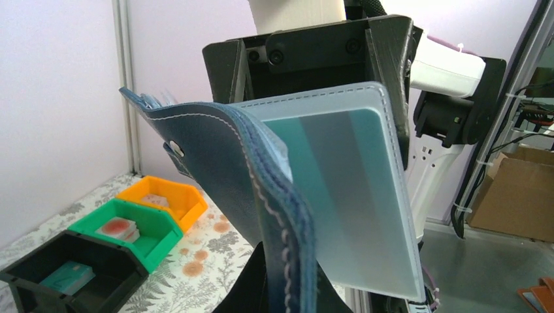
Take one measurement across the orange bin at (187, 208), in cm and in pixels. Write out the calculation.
Real size: about 18.4 cm
Opposite edges: (137, 182), (200, 215)
Size in the image = sqrt((200 - 137)^2 + (215 - 182)^2) = 71 px
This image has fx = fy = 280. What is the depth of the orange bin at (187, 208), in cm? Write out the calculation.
Distance from the camera = focal length * real size / size in the image = 280 * 18.4 / 71 = 72.6 cm
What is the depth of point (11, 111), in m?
0.548
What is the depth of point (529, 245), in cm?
77.9
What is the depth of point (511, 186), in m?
0.754
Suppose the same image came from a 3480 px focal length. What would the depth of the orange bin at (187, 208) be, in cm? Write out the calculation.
Distance from the camera = focal length * real size / size in the image = 3480 * 18.4 / 71 = 901.9 cm
